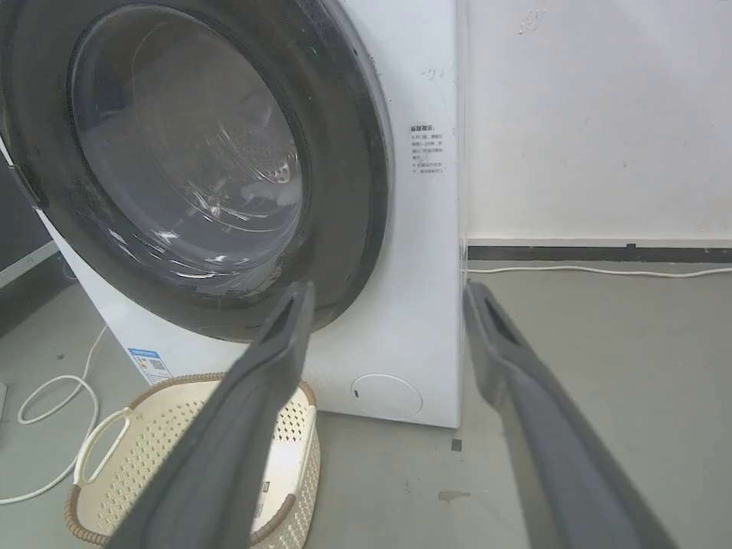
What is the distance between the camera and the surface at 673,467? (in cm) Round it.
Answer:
51 cm
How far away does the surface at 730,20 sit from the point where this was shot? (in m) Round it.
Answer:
0.61 m
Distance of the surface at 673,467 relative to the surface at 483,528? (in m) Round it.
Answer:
0.29 m
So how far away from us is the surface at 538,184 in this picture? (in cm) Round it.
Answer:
85 cm
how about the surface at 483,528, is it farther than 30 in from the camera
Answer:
no
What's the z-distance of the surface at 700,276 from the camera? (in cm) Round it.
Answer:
82 cm
